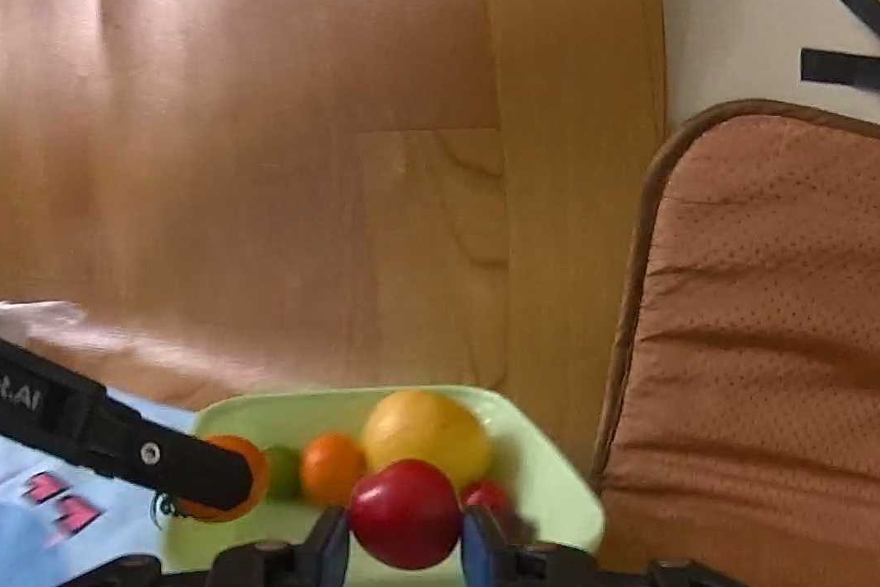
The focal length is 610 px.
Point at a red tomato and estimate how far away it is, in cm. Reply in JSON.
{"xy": [404, 513], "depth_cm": 14.0}
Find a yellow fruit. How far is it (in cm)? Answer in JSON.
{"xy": [428, 434], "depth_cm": 29.6}
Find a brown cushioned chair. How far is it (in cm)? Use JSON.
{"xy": [852, 381], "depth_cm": 26.4}
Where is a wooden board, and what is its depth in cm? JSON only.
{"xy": [293, 117], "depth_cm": 35.5}
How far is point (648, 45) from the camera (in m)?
0.25
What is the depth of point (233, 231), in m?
0.42
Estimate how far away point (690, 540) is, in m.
0.27
